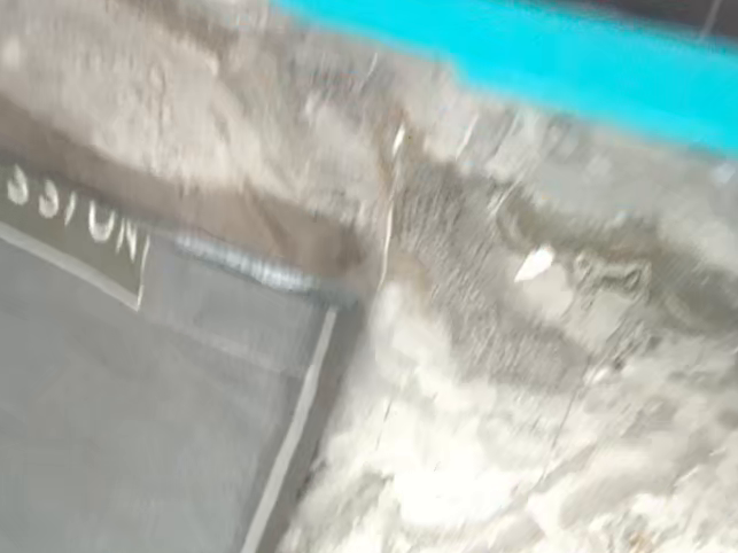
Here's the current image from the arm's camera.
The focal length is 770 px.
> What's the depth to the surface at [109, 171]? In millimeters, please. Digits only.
316
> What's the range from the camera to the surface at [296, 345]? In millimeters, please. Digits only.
241
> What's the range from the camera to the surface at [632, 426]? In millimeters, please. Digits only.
216
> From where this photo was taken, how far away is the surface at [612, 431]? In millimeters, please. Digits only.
218
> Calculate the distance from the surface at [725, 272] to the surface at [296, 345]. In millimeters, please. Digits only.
129
